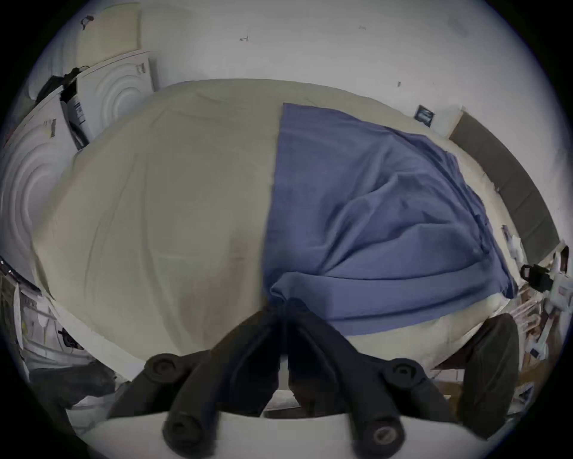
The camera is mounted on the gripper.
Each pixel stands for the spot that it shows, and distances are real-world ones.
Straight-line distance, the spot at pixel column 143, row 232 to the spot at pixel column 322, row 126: 32.7cm.
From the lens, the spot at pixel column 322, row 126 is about 27.9cm away.
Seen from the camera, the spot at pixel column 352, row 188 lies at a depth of 21.1cm.
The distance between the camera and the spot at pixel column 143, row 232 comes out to 13.7cm.
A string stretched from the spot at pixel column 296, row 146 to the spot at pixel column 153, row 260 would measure 23.6cm.
